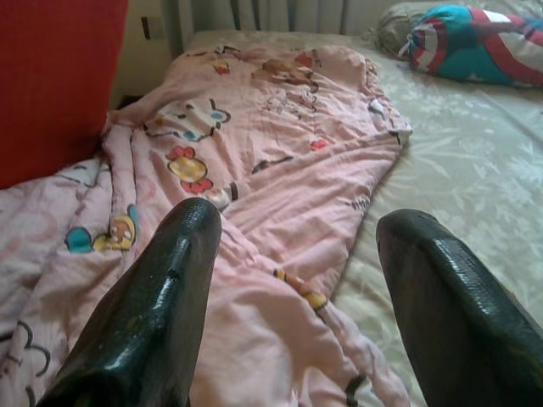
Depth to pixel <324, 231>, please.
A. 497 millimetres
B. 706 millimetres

A

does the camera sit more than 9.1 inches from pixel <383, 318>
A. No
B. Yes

B

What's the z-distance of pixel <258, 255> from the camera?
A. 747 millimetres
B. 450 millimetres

B

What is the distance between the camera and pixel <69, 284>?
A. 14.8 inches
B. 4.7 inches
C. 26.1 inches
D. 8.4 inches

A

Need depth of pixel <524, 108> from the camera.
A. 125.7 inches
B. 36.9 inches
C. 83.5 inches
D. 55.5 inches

B

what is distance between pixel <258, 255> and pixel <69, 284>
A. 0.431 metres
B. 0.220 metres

B

